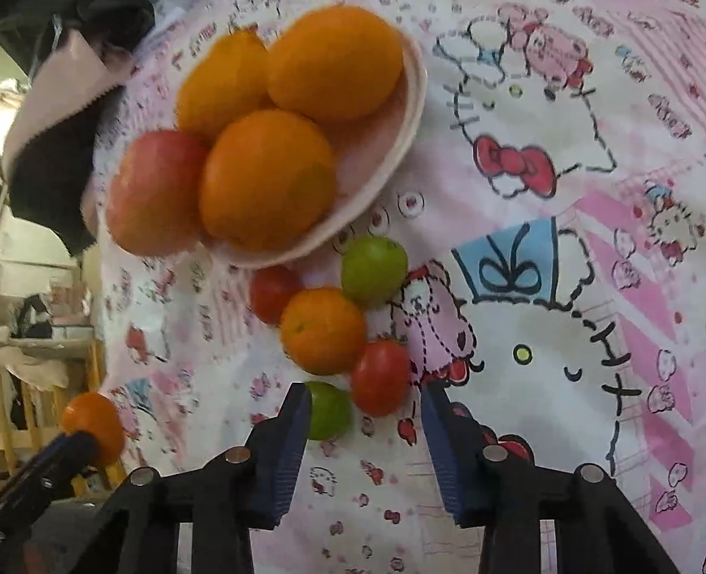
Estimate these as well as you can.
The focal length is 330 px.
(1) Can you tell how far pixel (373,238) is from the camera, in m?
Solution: around 0.157 meters
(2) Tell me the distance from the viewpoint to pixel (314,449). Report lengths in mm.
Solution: around 177 millimeters
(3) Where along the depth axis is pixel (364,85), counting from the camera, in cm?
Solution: around 15.1 centimeters
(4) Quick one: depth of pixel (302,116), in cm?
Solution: around 16.1 centimeters
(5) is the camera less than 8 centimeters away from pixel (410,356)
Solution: no
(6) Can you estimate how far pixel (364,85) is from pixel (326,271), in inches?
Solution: around 4.2 inches
